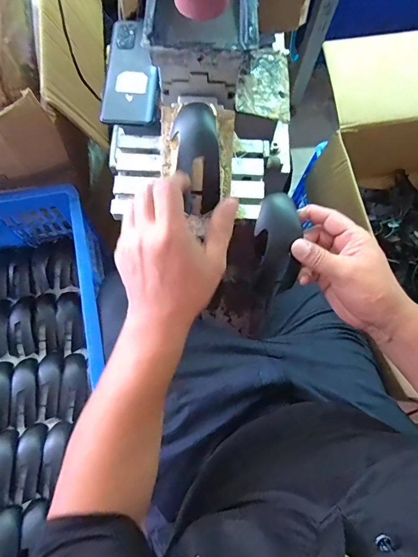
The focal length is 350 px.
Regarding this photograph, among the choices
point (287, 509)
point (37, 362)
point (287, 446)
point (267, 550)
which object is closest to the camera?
point (267, 550)

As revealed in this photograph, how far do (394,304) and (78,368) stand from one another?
0.556 meters

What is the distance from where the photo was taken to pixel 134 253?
31.9 cm

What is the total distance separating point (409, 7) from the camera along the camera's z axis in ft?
4.071

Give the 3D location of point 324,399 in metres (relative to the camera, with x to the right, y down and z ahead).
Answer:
(0.171, 0.178, 0.517)

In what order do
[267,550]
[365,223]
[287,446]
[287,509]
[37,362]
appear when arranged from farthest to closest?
[37,362], [365,223], [287,446], [287,509], [267,550]

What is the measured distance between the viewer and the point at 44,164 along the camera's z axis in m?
0.623

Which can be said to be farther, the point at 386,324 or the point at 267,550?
the point at 386,324

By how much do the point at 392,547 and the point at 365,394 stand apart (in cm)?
33.2

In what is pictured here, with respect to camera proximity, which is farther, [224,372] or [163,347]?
[224,372]

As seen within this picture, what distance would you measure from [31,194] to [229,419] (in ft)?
1.654

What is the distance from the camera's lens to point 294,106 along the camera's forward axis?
4.387 ft

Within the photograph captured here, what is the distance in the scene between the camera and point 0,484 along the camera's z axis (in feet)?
1.891

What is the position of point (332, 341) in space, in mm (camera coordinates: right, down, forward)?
(204, 103, 578)

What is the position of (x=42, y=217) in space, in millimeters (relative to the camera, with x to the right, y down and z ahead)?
(-324, -118, 684)

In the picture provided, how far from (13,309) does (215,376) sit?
0.433 meters

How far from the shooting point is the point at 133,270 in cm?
32.6

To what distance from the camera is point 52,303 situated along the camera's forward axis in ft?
2.283

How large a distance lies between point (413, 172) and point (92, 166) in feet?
2.566

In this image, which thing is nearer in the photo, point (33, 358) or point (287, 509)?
point (287, 509)

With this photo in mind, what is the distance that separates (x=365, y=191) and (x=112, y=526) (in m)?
0.821

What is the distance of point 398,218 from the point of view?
0.823 metres

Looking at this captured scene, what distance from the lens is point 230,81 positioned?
1.461ft
